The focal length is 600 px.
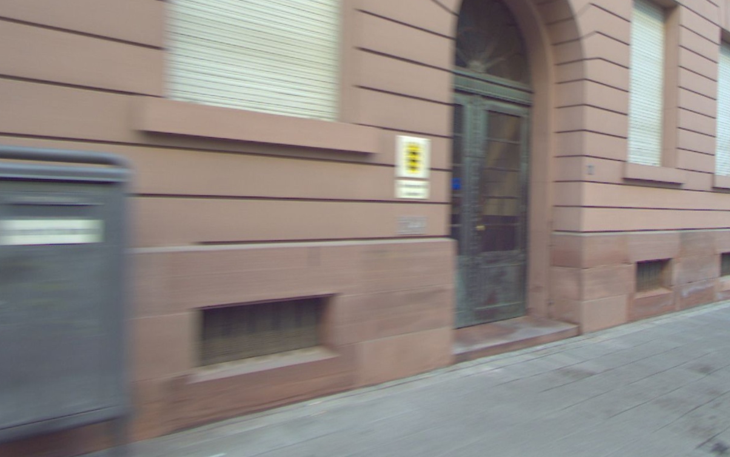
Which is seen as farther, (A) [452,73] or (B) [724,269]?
(B) [724,269]

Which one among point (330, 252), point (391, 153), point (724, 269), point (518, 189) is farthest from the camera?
point (724, 269)

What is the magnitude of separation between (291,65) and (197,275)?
159cm

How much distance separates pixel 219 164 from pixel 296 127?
22.3 inches

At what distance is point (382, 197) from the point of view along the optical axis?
4.64m

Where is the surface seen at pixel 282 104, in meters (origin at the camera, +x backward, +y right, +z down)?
(-4.36, -0.57, -0.85)

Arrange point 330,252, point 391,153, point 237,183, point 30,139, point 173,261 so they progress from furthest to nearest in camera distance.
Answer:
point 391,153
point 330,252
point 237,183
point 173,261
point 30,139

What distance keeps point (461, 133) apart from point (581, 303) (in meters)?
2.23

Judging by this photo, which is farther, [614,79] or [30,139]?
[614,79]

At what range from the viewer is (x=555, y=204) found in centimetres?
663

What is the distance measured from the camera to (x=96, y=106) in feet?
11.2

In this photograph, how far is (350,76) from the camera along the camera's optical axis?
450 centimetres

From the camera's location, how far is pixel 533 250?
675cm

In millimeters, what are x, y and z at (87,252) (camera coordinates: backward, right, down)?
(-2887, -1230, 100)

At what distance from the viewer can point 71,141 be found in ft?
11.0

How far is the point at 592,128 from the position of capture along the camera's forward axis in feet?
20.9

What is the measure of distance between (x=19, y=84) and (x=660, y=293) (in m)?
7.05

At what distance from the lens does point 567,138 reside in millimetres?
6494

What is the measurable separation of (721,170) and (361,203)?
24.6 feet

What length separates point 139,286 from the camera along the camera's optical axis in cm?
354

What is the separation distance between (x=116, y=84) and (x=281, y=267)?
1420mm

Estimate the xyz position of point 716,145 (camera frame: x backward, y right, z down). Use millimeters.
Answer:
(-8436, 5279, -1189)

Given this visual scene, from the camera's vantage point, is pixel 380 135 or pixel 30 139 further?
pixel 380 135
